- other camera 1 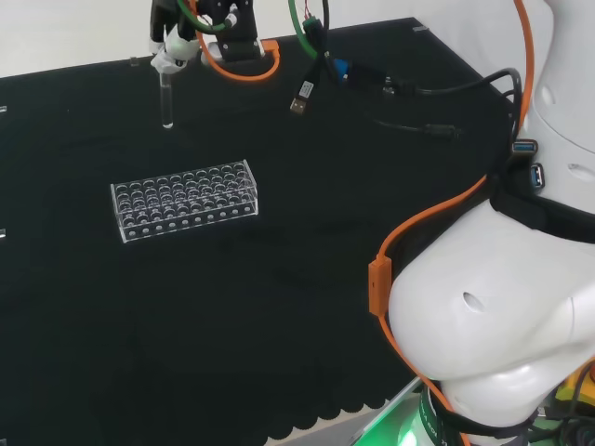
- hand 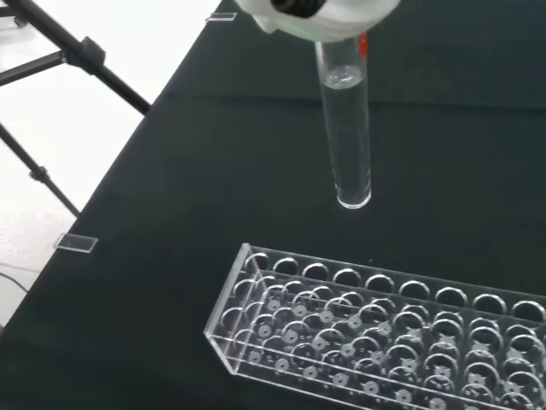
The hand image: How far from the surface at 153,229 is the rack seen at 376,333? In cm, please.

Roughly 26 cm.

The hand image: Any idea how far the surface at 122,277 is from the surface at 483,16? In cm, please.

Roughly 54 cm.

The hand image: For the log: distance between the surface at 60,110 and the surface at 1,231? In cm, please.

Roughly 57 cm.

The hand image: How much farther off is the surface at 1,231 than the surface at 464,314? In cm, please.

Roughly 136 cm.

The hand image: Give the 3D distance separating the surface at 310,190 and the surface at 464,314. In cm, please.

Roughly 20 cm.

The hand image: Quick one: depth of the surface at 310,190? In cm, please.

Roughly 54 cm.

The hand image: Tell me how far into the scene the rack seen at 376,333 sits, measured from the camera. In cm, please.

Roughly 42 cm.

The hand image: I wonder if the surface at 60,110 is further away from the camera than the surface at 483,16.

Yes.

